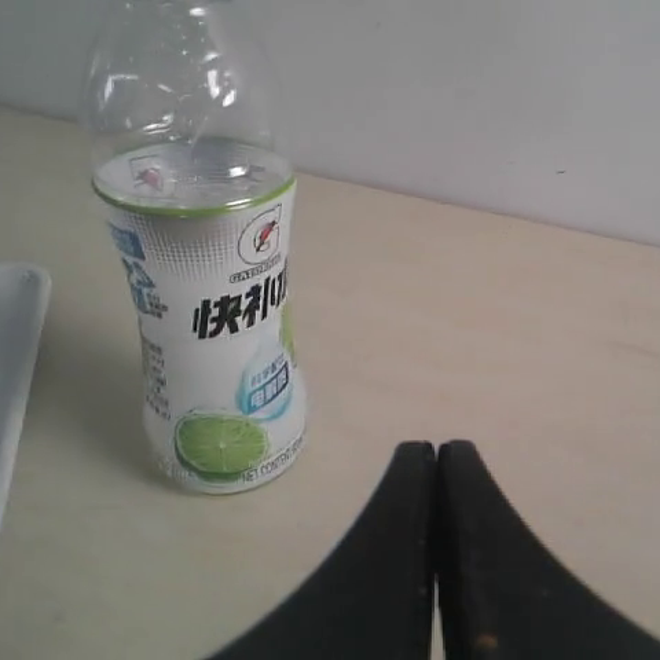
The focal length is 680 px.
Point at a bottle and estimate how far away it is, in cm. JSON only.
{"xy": [191, 175], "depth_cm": 23.0}
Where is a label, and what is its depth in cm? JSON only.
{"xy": [206, 275], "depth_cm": 24.3}
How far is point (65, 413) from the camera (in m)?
0.34
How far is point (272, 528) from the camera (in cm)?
29.2
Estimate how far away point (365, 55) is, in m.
0.55
